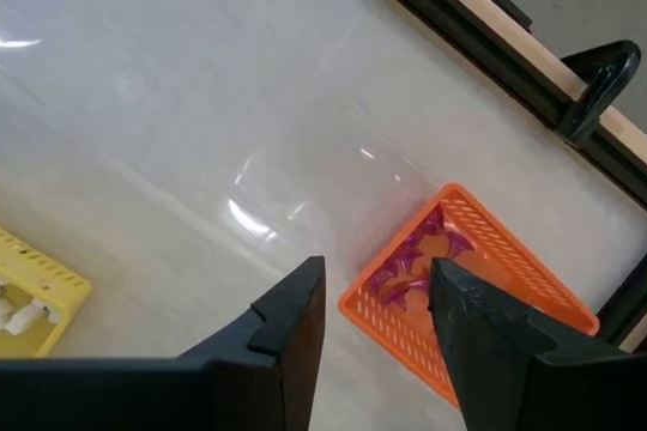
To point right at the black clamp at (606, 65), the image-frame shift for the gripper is up.
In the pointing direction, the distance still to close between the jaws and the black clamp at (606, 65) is 8.0 inches.
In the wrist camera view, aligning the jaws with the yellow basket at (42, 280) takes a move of 8.3 inches left and 2.9 inches down.
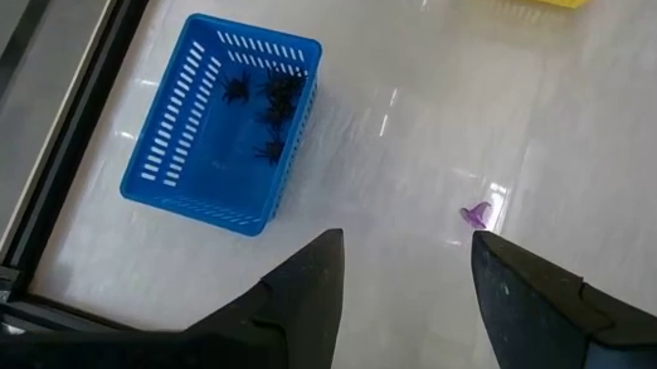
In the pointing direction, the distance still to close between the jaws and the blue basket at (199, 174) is 9.1 inches.
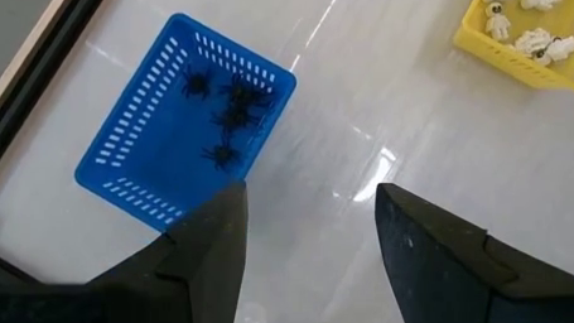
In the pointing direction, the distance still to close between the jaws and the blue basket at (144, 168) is 9.0 inches.
